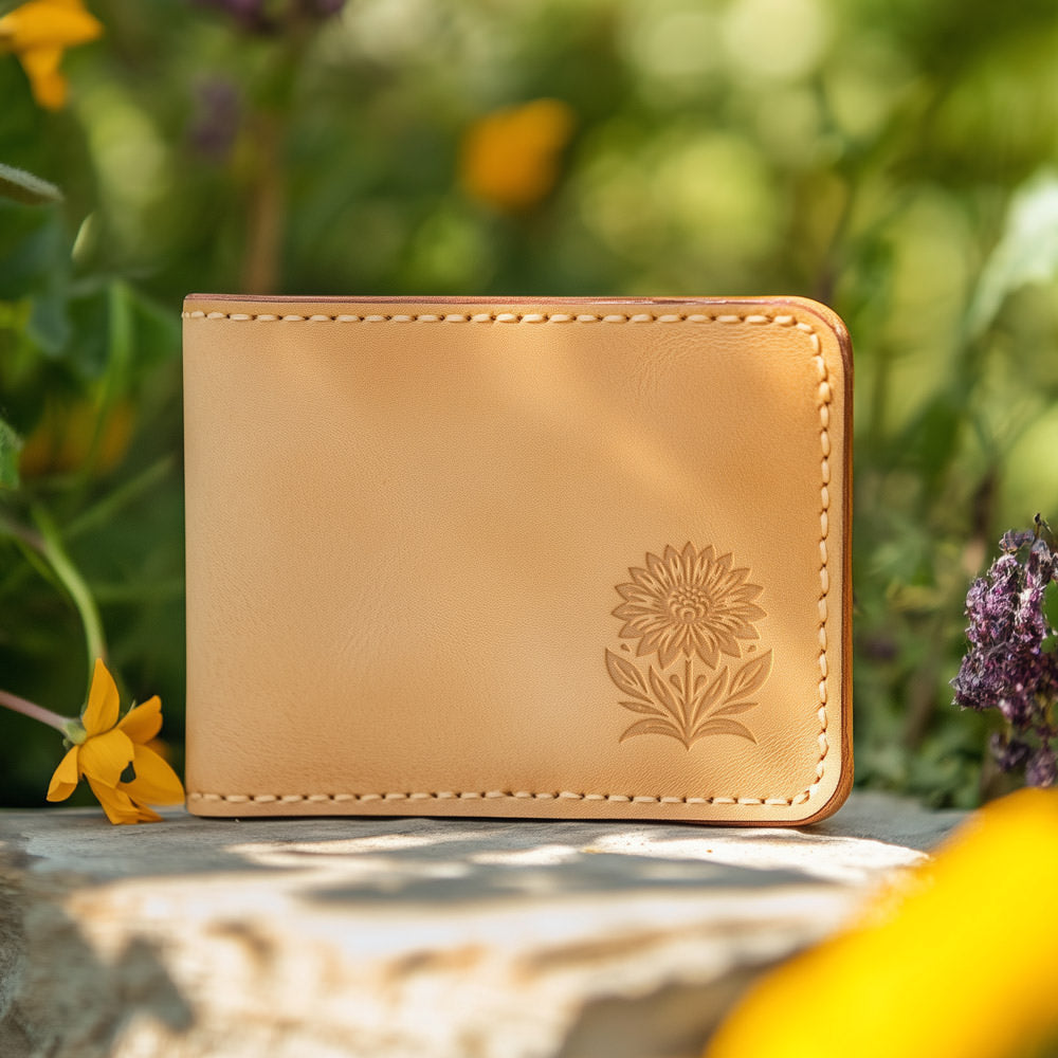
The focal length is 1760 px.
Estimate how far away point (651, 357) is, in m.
0.30
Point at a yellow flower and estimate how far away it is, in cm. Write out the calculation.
Pixel: (117, 758)
Opposite edges: (96, 660), (139, 821)
Size in pixels = √((139 − 96)² + (821 − 660)²) = 167 px
Physical size ≈ 2.8 cm
Distance = focal length × physical size / size in pixels = 1760 × 2.8 / 167 = 29.5 cm
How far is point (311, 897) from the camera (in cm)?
25.2
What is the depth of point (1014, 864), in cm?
24.3
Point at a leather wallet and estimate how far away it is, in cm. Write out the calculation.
Pixel: (516, 559)
Opposite edges: (188, 548), (844, 564)
Size in pixels = √((844 − 188)² + (564 − 548)²) = 656 px
Physical size ≈ 11.2 cm
Distance = focal length × physical size / size in pixels = 1760 × 11.2 / 656 = 30.0 cm
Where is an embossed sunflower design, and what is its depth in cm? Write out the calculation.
Pixel: (693, 634)
Opposite edges: (689, 543), (689, 748)
Size in pixels = 748 − 543 = 205 px
Physical size ≈ 3.5 cm
Distance = focal length × physical size / size in pixels = 1760 × 3.5 / 205 = 30.0 cm
